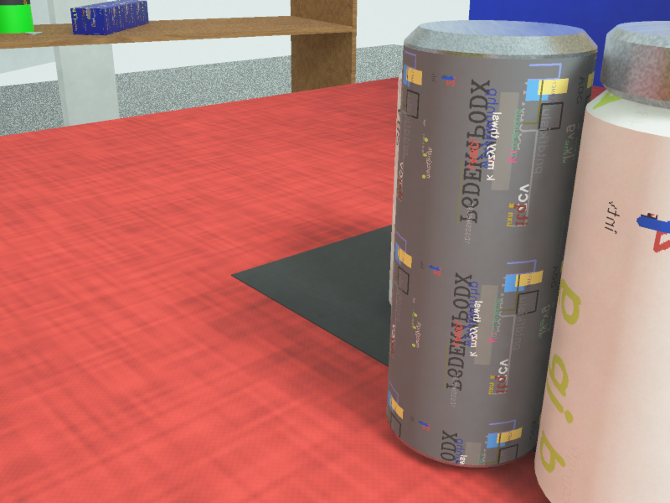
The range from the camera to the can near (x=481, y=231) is 20 cm.
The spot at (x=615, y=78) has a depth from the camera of 17 cm.
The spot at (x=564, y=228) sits 21 cm from the camera.
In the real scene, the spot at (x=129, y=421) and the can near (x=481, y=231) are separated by 14 cm, point to point.
